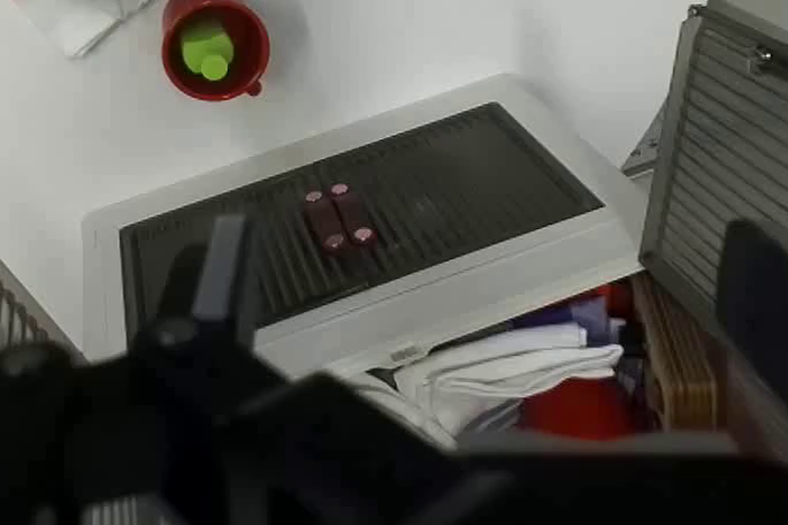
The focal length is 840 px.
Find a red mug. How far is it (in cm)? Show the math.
Pixel: (207, 2)
Edges: (162, 41), (269, 41)
Span in pixels = 269 - 162 = 107 px
Real span ≈ 9.4 cm
Depth = focal length · real span / span in pixels = 840 · 9.4 / 107 = 73.8 cm
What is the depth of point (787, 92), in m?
0.457
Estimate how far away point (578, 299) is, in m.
0.643
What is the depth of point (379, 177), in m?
0.792
